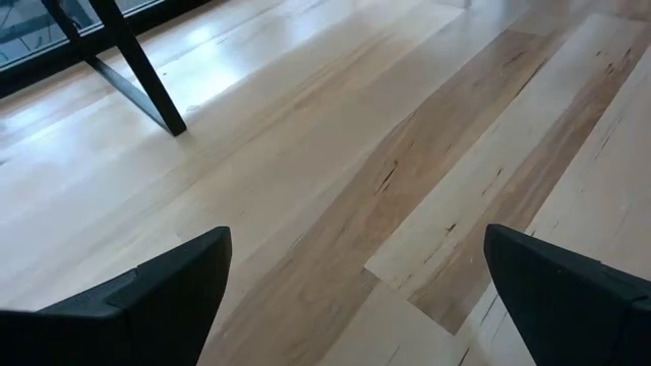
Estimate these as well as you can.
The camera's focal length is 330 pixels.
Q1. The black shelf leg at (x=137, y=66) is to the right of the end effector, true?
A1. no

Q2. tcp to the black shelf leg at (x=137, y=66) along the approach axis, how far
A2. 0.103 meters

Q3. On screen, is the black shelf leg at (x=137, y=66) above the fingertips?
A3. yes

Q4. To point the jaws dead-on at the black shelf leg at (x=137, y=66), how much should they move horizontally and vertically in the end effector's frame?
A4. left 0.120 meters, then up 0.056 meters

